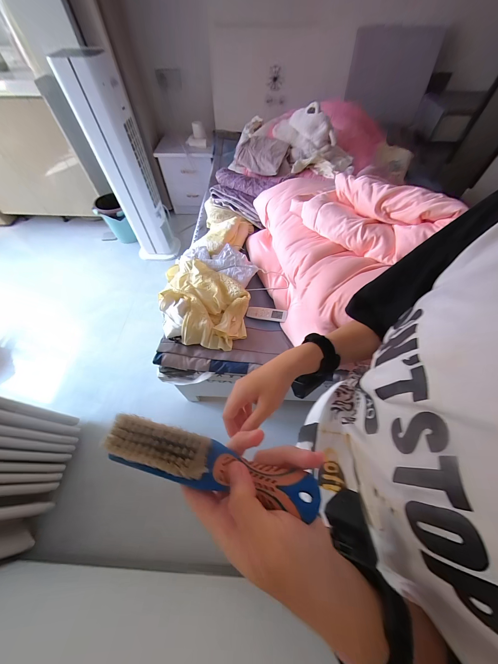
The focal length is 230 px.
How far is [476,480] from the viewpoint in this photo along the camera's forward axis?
5.24 inches

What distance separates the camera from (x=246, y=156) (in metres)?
1.305

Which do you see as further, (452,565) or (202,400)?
(202,400)

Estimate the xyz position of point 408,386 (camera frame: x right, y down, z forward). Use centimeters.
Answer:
(12.7, 4.4, 18.2)

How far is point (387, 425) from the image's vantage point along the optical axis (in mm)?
202

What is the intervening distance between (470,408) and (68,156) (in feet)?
9.030

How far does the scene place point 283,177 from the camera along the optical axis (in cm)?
126.4

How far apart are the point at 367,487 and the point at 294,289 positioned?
67.1cm

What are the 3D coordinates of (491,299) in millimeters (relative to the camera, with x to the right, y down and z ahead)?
(160, -22, 152)

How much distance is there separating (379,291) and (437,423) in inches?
8.81

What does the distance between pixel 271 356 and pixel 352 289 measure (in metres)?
0.356

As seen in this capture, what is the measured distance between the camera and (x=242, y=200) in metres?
1.168

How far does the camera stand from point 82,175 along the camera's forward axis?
2.004 metres

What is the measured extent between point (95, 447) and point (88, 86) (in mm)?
1714

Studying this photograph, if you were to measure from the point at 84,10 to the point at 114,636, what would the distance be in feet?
8.057

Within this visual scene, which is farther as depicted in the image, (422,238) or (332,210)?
(332,210)

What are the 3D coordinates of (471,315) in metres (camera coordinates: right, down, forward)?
(0.154, -0.012, 0.159)

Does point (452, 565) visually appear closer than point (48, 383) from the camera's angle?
Yes

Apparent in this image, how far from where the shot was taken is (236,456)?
17.1 centimetres

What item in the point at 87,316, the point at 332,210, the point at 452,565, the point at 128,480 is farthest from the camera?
the point at 87,316

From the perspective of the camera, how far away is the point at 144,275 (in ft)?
6.068

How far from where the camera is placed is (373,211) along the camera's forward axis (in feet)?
2.171

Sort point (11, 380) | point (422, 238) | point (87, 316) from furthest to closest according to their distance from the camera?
point (87, 316) → point (11, 380) → point (422, 238)
